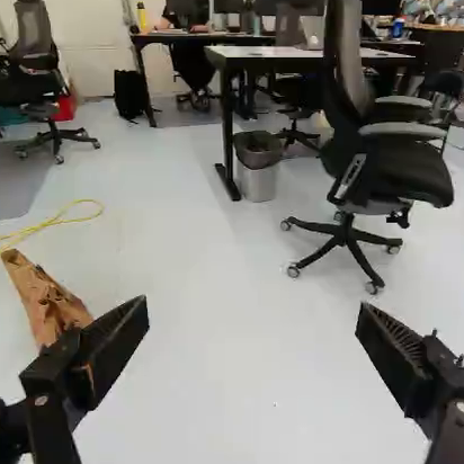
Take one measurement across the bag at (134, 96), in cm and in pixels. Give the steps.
Real size ≈ 34.9 cm
Endpoints: (115, 96), (146, 96)
Apparent size = 146 - 115 = 31 px
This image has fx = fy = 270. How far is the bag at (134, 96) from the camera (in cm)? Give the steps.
Depth = focal length × real size / apparent size = 270 × 34.9 / 31 = 304.0 cm
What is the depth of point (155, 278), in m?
1.33
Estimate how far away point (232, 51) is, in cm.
142.0
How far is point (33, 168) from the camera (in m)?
2.19
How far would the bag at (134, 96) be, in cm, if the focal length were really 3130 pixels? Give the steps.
Depth = focal length × real size / apparent size = 3130 × 34.9 / 31 = 3523.8 cm
